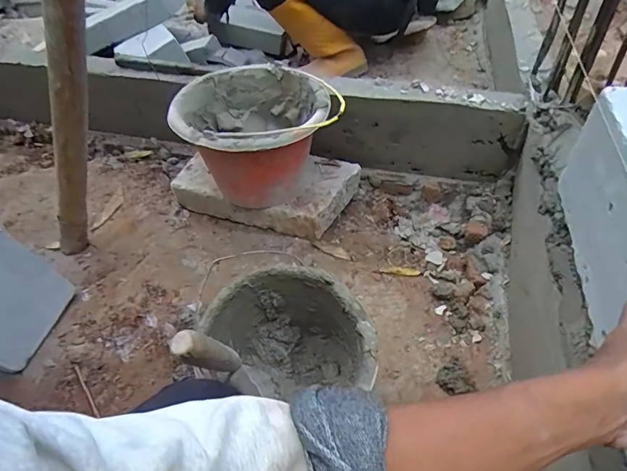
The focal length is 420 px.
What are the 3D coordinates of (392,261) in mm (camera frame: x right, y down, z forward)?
(172, 57, 906)

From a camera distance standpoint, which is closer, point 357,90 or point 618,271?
point 618,271

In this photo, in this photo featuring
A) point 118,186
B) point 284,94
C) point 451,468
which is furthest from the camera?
point 118,186

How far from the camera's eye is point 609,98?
501 mm

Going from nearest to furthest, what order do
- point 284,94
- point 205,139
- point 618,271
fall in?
point 618,271, point 205,139, point 284,94

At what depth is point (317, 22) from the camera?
1.321 m

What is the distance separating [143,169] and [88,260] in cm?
32.2

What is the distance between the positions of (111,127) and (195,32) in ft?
2.482

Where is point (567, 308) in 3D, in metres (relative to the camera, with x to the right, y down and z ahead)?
(0.325, 0.093, 0.535)

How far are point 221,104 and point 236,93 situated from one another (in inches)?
1.62

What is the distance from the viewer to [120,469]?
0.649 feet

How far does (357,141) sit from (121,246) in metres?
0.580

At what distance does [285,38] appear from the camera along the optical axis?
1.552 meters

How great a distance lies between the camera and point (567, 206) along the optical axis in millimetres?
596

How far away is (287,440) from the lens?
0.807 ft

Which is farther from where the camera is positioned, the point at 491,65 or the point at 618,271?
the point at 491,65

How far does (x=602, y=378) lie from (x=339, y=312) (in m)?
0.416

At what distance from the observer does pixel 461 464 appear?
0.837 feet

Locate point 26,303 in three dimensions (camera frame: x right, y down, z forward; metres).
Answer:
(-0.516, 0.123, 0.752)

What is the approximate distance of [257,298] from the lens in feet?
2.238

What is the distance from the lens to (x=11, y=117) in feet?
4.546

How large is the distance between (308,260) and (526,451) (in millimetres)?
645

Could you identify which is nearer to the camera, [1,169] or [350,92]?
[350,92]
